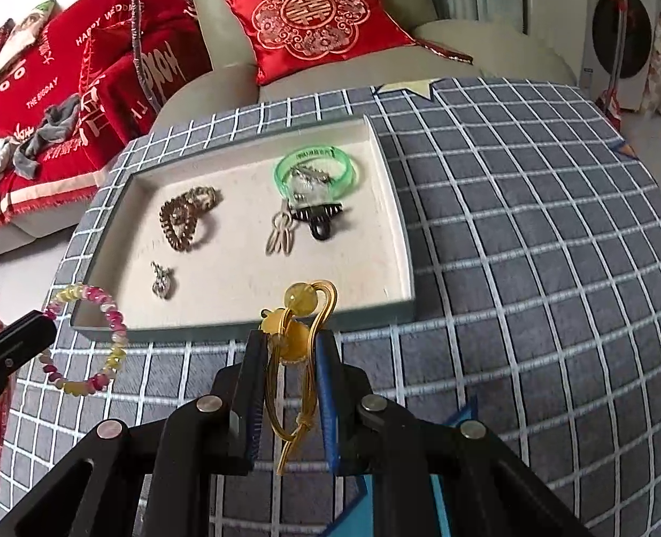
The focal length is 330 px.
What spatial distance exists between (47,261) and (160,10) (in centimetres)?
132.8

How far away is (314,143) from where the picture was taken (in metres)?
0.329

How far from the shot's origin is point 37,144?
2.679 ft

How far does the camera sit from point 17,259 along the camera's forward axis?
1308 mm

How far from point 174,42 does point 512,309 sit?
1.331 m

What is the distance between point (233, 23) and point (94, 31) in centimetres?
45.0

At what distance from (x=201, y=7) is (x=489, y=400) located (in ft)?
4.012

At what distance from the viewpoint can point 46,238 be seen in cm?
131.6

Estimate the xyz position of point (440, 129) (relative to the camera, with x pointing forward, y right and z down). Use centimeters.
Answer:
(32.6, 12.5, -15.1)

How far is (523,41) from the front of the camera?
21.65 inches

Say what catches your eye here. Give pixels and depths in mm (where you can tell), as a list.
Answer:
- tray (399,236): 235 mm
- gold cord hair tie (298,375)

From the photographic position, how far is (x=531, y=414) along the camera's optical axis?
0.167 m

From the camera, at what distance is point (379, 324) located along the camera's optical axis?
0.708 ft

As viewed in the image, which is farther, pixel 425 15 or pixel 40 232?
pixel 40 232

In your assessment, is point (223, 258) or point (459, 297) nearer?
point (459, 297)

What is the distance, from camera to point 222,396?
82 mm

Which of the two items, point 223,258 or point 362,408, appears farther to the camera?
point 223,258

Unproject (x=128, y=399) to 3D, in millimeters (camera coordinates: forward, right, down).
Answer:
(217, -162, 110)
